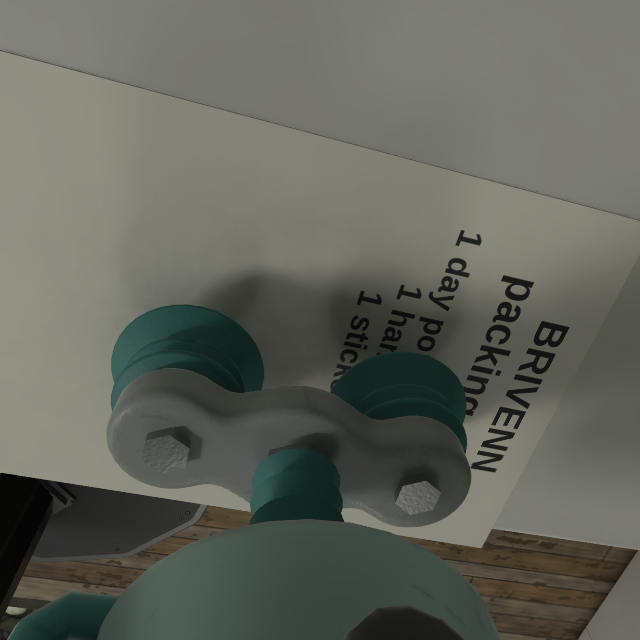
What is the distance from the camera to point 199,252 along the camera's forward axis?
131mm

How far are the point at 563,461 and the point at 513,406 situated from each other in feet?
0.087

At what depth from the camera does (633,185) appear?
12.9 cm

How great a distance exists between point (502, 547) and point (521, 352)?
1419mm

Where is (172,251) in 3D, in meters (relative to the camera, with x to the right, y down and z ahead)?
(-0.033, -0.015, 0.130)

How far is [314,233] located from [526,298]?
0.053 m

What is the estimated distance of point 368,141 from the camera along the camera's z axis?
0.400ft

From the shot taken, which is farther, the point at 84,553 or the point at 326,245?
the point at 84,553

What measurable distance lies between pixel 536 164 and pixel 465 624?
0.317 ft

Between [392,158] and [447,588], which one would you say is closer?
[447,588]

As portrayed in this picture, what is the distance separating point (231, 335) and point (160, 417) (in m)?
0.026

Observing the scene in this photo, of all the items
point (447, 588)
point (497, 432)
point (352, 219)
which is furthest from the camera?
point (497, 432)

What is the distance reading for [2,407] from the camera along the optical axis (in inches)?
5.78

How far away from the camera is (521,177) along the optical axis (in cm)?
12.7

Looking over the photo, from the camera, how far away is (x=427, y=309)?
14.0 cm

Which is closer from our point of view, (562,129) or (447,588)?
(447,588)

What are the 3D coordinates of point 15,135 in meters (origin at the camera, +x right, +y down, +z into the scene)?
(-0.061, -0.037, 0.117)

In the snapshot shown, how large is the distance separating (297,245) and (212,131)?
3.0 centimetres

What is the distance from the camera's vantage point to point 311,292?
0.448ft

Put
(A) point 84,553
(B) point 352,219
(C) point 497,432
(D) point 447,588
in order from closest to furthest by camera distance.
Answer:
(D) point 447,588, (B) point 352,219, (C) point 497,432, (A) point 84,553

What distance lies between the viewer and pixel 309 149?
0.121m

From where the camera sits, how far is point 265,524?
0.066 metres

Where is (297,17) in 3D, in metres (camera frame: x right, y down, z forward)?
(-0.004, -0.057, 0.111)
